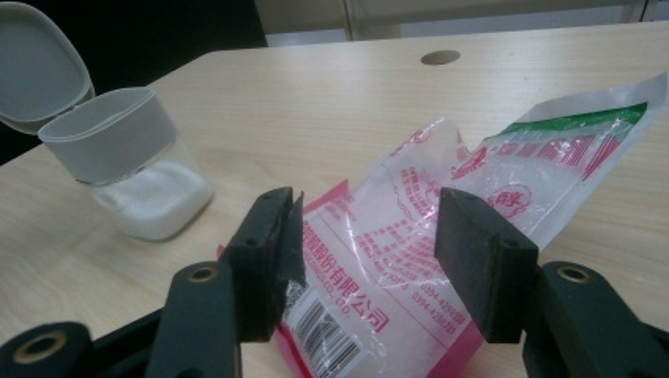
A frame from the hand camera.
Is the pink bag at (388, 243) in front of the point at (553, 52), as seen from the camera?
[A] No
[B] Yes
[B]
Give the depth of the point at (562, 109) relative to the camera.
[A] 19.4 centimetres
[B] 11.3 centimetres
[A]
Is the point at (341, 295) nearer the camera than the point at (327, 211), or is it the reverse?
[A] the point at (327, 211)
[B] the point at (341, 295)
[B]
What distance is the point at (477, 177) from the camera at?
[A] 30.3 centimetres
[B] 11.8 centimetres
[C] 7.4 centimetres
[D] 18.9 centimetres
[D]
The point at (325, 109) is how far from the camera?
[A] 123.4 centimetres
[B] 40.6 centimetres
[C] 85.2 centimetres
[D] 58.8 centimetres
[B]
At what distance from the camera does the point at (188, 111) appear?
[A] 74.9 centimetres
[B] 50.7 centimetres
[B]
